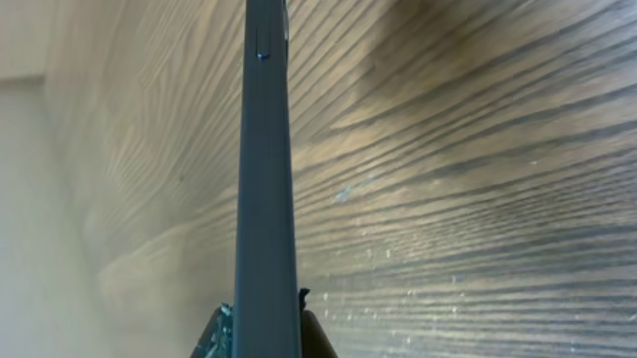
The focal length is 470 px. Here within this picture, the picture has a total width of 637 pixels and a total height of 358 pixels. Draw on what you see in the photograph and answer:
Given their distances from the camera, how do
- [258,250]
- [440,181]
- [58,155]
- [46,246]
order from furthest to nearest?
[58,155], [46,246], [440,181], [258,250]

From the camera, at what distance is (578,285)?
162mm

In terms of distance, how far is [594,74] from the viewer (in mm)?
143

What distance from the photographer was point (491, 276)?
18.7 cm

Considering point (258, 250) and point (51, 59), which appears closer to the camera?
point (258, 250)

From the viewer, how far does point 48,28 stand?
688 millimetres

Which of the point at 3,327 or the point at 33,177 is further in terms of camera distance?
the point at 33,177

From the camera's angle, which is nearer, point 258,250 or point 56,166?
point 258,250

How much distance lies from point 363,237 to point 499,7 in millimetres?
123

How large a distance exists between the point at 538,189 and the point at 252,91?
0.121 meters

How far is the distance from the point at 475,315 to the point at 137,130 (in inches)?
15.25

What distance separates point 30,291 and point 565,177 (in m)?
0.878

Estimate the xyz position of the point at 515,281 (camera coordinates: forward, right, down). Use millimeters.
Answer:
(179, 72, 37)

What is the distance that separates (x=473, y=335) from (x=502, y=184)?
6.7 cm

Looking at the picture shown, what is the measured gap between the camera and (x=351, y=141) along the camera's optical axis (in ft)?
0.748

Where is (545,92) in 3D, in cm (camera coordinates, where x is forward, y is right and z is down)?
(15.5, 7.2, -2.8)

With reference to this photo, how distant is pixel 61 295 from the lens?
0.807 m

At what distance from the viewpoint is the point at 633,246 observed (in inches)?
5.77

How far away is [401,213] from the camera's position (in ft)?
0.703

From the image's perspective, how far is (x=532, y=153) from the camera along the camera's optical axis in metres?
0.163

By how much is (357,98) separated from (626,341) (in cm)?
13.4

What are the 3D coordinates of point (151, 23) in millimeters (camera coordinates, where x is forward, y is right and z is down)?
(384, -143, -133)

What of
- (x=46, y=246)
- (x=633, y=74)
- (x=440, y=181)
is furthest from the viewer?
(x=46, y=246)
